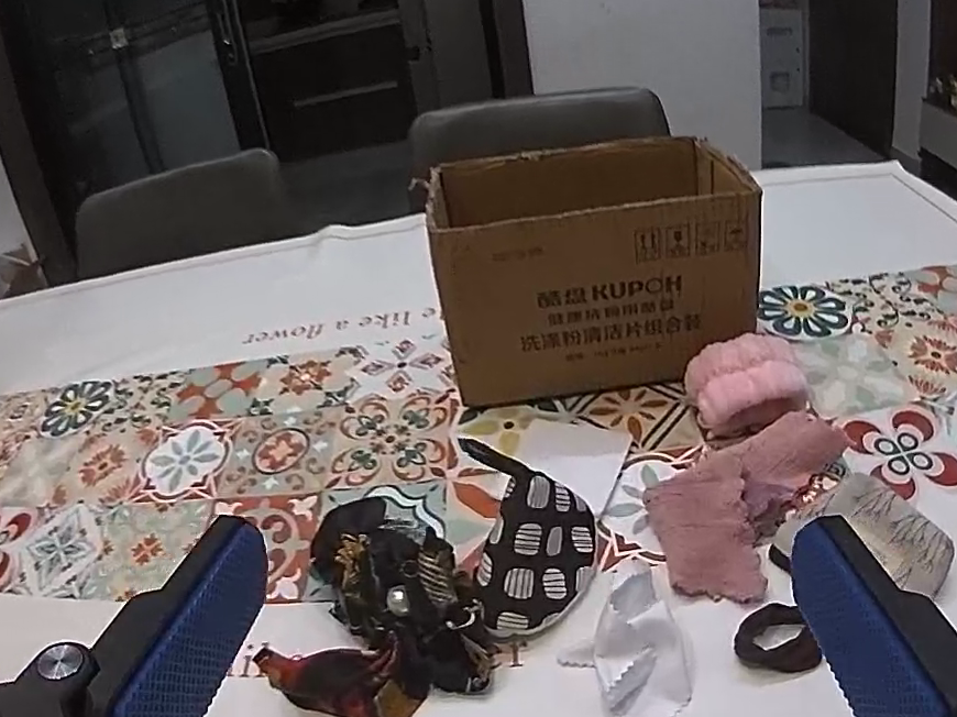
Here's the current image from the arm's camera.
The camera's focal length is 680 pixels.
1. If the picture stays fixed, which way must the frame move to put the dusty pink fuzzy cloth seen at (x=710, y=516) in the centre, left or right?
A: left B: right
B: right
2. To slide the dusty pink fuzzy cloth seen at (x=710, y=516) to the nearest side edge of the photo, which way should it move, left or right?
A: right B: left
A: right
